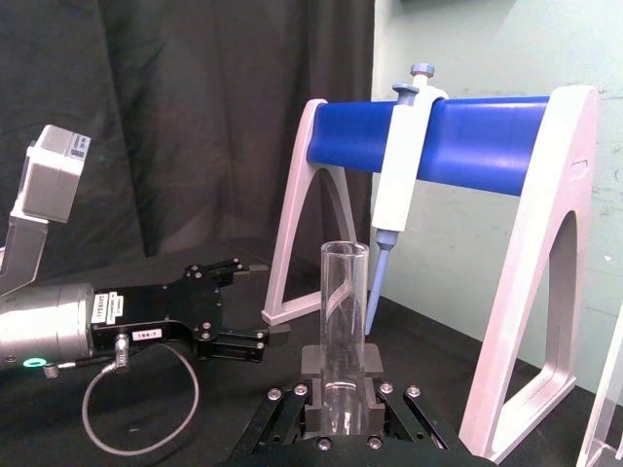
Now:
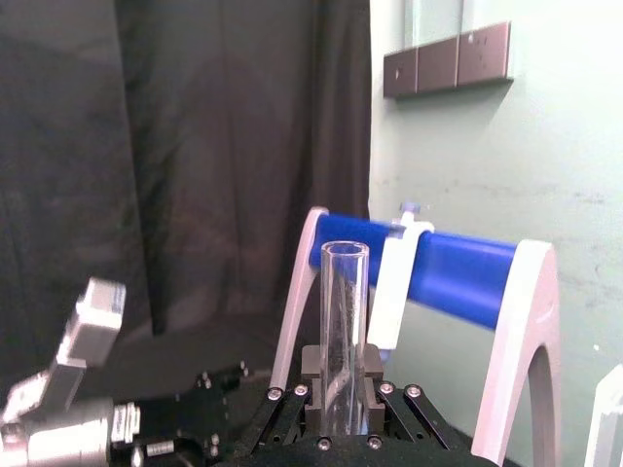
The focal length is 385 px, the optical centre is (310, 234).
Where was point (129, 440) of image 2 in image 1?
[112, 322]
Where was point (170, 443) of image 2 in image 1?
[158, 329]
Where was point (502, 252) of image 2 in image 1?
[532, 107]
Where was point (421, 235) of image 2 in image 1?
[434, 103]
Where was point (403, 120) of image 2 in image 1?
[410, 24]
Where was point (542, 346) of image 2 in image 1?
[573, 212]
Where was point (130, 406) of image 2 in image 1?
[113, 292]
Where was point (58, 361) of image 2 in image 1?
[14, 215]
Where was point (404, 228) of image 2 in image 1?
[416, 91]
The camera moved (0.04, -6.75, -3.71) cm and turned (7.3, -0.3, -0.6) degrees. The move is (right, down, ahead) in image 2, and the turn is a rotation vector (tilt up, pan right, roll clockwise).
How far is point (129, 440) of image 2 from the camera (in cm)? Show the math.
Match in image 1: (112, 322)
Lens distortion: small
Corrected for the turn = (112, 322) rotated by (-7.3, 0.3, 0.6) degrees = (106, 373)
Shift in y = 373 - 440 = -67 px
Pixels from centre = 373 - 234 = 139 px
Depth = (focal length * move down - pixels from centre * move ahead) / shift = (385 * (-6.75) - 139 * (-3.71)) / (-67) = (-2598.75 - (-515.69)) / (-67) = -2083.06 / (-67) = 31.1 cm
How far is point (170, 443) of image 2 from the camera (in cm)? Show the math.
Match in image 1: (158, 329)
Lens distortion: small
Corrected for the turn = (158, 329) rotated by (-7.3, 0.3, 0.6) degrees = (153, 381)
Shift in y = 381 - 443 = -62 px
Pixels from centre = 381 - 234 = 147 px
Depth = (focal length * move down - pixels from centre * move ahead) / shift = (385 * (-6.75) - 147 * (-3.71)) / (-62) = (-2598.75 - (-545.37)) / (-62) = -2053.38 / (-62) = 33.1 cm
